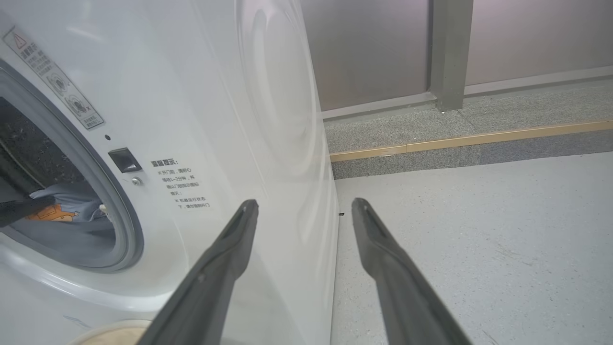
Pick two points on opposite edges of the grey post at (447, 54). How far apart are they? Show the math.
Actual size ≈ 12.8 cm
Endpoints: (431, 54), (467, 55)
Size in pixels = √((467 − 431)² + (55 − 54)²) = 36 px
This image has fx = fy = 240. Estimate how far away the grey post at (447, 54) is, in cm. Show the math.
Depth = focal length × actual size ÷ size in pixels = 240 × 12.8 ÷ 36 = 85.3 cm
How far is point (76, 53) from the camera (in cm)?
14.0
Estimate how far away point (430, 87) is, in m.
1.017
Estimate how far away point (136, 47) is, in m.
0.134
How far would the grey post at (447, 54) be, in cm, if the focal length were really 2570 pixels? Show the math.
Depth = focal length × actual size ÷ size in pixels = 2570 × 12.8 ÷ 36 = 913.8 cm
